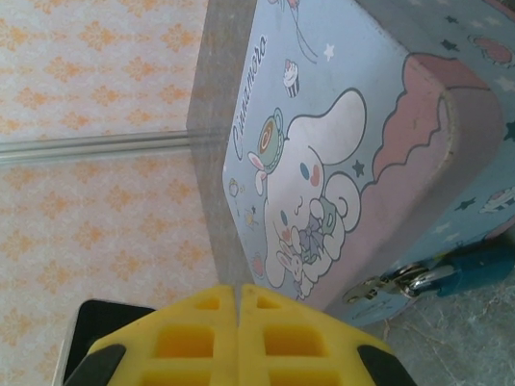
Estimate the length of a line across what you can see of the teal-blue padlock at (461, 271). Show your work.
Real size ~ 1.6 cm
Edges: (456, 251), (467, 290)
Apparent size = sqrt((467 - 456)**2 + (290 - 251)**2) = 41 px
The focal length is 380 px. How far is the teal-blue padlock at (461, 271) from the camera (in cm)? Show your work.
Depth = focal length * real size / apparent size = 380 * 1.6 / 41 = 14.8 cm
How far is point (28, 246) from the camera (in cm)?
68.7
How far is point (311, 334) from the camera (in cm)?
7.1
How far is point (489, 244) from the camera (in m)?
0.15
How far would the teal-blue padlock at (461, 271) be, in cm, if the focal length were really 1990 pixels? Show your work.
Depth = focal length * real size / apparent size = 1990 * 1.6 / 41 = 77.7 cm
